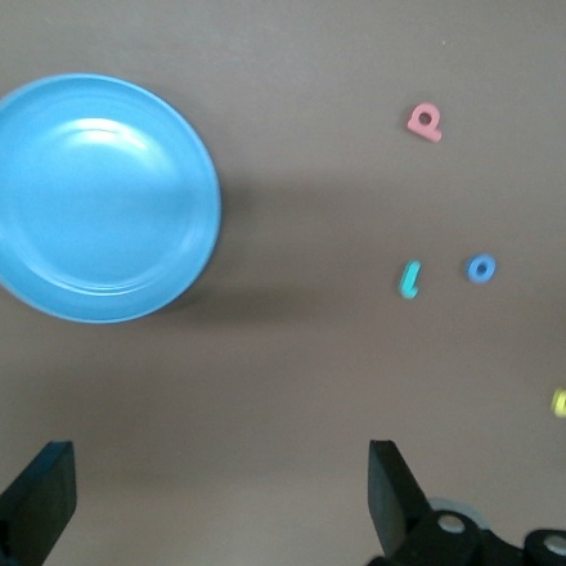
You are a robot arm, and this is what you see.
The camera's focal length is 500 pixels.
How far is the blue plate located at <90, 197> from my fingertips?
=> about 29.8 cm
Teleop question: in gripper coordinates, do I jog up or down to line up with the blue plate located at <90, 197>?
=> up
